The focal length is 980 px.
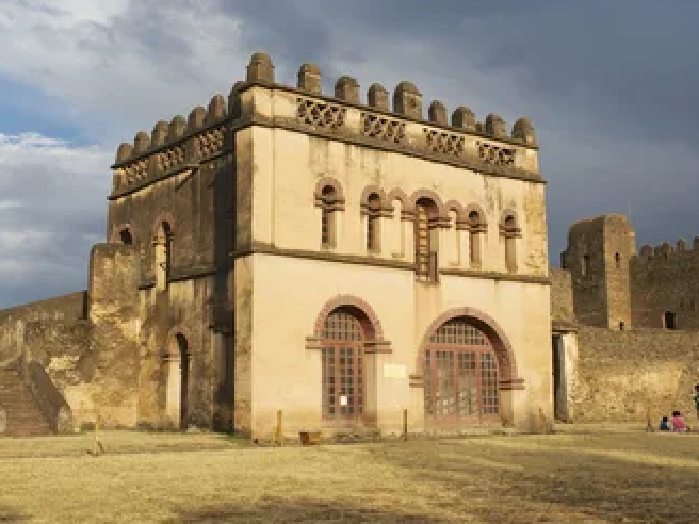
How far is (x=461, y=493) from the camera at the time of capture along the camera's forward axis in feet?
39.2

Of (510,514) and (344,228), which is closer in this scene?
(510,514)

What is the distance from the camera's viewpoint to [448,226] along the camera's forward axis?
2533cm

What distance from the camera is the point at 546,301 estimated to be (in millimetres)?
27264

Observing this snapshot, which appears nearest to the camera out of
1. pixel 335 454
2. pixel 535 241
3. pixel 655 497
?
pixel 655 497

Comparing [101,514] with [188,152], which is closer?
[101,514]

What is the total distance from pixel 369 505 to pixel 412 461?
5.48 m

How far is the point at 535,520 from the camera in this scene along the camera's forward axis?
981cm

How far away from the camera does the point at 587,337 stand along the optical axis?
33.6 metres

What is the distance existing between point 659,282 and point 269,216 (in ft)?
126

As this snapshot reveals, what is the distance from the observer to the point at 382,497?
11.5 meters

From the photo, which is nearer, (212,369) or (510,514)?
(510,514)

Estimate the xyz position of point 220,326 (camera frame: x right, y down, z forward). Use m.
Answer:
(-2.94, 1.48, 22.43)

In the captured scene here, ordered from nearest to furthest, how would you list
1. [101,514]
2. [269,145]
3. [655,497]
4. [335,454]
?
[101,514] → [655,497] → [335,454] → [269,145]

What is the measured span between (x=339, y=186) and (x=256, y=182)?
2.40m

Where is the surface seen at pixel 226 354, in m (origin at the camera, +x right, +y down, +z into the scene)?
(-2.79, 2.10, 22.44)

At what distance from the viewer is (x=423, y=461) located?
641 inches

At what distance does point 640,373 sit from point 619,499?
2386 cm

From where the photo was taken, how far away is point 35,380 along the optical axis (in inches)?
908

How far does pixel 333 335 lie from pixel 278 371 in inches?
79.9

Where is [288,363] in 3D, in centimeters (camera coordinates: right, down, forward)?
(-134, 222, 2169)

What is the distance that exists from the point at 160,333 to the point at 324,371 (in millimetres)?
4898

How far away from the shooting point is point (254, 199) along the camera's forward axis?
70.3 feet
